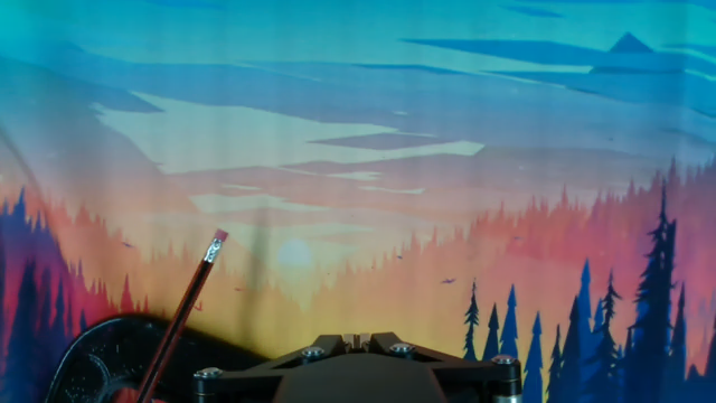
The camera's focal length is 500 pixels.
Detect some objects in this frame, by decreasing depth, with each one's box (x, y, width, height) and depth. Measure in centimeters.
1. black plastic part: [45, 315, 221, 88]; 31.9 cm
2. colorful landscape tapestry: [0, 0, 716, 403]; 31.6 cm

